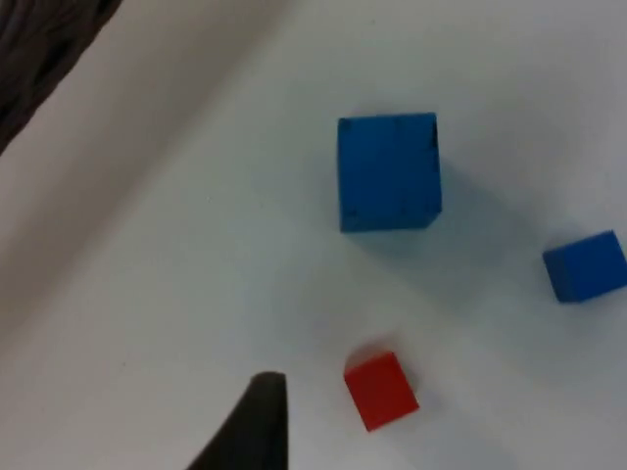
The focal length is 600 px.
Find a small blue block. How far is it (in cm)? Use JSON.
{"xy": [587, 265], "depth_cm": 30.2}
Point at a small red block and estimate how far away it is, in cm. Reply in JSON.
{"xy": [381, 391], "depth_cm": 29.5}
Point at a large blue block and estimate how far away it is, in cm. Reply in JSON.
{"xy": [389, 171], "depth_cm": 28.8}
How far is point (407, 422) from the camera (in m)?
0.319
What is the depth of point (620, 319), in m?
0.325
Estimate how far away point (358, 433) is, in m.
0.318
